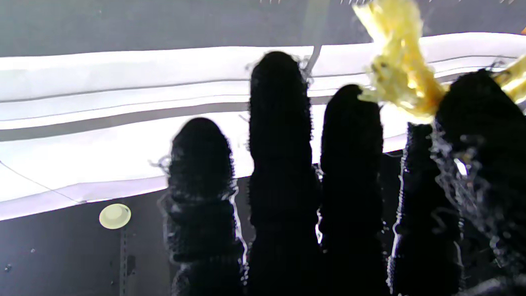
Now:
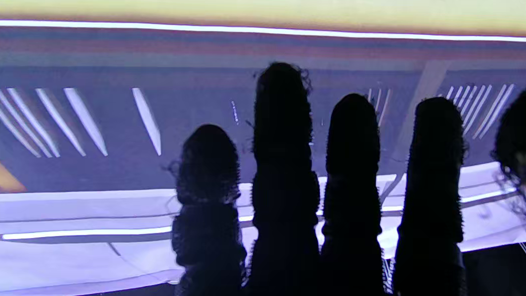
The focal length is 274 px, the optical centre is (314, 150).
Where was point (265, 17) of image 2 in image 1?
out of view
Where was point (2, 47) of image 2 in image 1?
out of view
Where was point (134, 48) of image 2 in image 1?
out of view
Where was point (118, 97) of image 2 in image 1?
out of view
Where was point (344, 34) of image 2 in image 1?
out of view
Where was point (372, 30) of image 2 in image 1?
out of view
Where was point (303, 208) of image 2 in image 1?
on the gripper
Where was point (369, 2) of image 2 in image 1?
out of view
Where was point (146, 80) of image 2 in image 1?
out of view
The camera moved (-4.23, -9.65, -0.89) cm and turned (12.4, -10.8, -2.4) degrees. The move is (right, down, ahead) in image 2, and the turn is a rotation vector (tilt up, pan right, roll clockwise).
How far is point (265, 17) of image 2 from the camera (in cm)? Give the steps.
Same point in image 1: out of view, so can't triangulate
Estimated depth ≈ 23.5 cm
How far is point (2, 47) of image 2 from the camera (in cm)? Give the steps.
Same point in image 1: out of view, so can't triangulate
Estimated depth ≈ 20.8 cm
